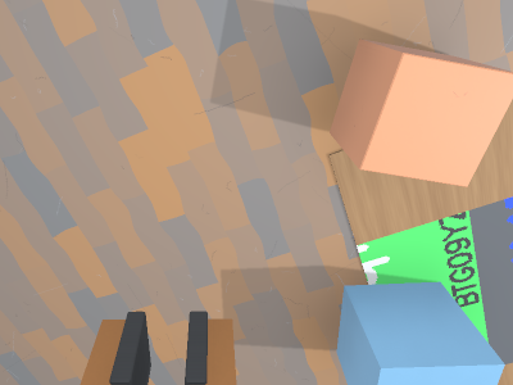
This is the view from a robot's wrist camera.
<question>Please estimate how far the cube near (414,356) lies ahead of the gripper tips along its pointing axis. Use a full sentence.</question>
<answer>The gripper's remaining advance to be level with the cube near (414,356) is 43 millimeters.</answer>
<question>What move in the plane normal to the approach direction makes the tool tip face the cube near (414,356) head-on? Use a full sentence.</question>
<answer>The horizontal and vertical correction to target the cube near (414,356) is 103 millimeters to the right and 56 millimeters down.</answer>
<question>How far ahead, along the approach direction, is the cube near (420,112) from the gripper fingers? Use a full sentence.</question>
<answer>The along-axis distance from the fingertips to the cube near (420,112) works out to 47 millimeters.</answer>
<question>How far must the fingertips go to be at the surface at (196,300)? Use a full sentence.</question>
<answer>The surface at (196,300) sits 115 millimeters from the gripper's fingertips.</answer>
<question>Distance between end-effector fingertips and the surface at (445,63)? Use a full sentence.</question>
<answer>The gap between the jaw tips and the surface at (445,63) is about 120 millimeters.</answer>
